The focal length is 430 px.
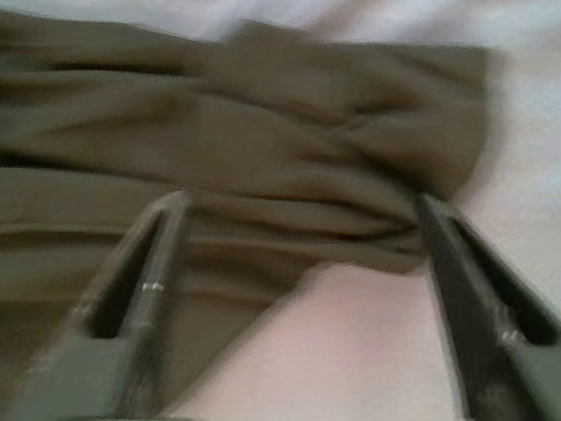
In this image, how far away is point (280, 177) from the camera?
0.815 ft

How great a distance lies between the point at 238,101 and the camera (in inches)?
9.74

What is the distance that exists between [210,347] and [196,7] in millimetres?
211

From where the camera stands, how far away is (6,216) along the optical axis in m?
0.23

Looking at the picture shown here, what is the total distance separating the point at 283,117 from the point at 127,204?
0.10m

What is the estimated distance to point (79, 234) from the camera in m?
0.24

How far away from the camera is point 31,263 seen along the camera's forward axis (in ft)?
0.78

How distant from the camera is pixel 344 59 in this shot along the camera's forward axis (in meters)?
0.25

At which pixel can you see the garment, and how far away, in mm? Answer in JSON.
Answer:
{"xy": [240, 118], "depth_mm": 245}

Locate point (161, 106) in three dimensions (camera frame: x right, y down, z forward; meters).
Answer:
(-0.069, -0.060, 0.246)

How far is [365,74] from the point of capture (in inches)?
9.81

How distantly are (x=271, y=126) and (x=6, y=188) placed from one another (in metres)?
0.15

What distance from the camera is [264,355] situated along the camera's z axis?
293mm

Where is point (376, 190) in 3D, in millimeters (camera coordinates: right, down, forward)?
(54, -12, 246)

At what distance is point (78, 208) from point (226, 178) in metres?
0.09
